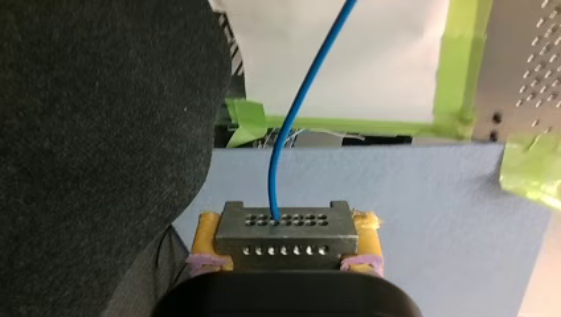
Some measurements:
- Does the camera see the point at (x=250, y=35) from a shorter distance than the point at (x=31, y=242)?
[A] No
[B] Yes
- [A] No
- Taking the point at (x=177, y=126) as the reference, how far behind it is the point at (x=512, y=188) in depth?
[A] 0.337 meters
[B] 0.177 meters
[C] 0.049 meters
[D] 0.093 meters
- [D] 0.093 meters
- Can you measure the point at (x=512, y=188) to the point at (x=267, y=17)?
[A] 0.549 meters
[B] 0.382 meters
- [B] 0.382 meters
